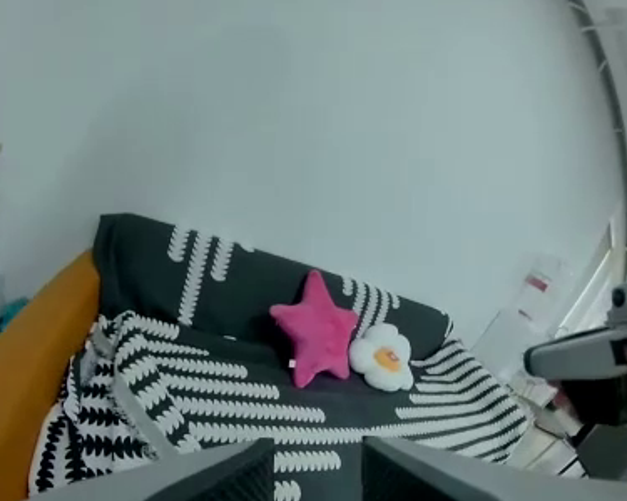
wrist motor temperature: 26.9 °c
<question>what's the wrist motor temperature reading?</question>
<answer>the wrist motor is reading 26.9 °c.</answer>
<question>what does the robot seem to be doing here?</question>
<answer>it might be getting ready to pick up or tidy the cushions, but nothing is being held yet.</answer>
<question>i need the depth for the flower cushion at (382, 359)</question>
<answer>The flower cushion at (382, 359) sits about 35.4 in away.</answer>
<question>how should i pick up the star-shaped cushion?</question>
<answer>it looks soft, so pinch one of its points gently and lift slowly.</answer>
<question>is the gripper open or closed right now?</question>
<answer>it's open, with a clear gap between the two fingers.</answer>
<question>How far back from the lens is the pink star cushion at (316, 328)?</question>
<answer>Depth: 29.1 in.</answer>
